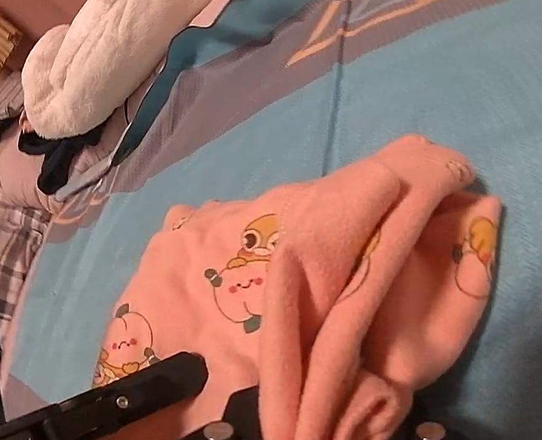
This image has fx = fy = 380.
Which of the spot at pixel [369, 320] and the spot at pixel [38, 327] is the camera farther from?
the spot at pixel [38, 327]

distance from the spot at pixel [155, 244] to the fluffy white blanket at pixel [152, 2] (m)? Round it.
0.39 m

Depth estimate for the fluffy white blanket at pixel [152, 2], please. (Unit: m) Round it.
0.43 m

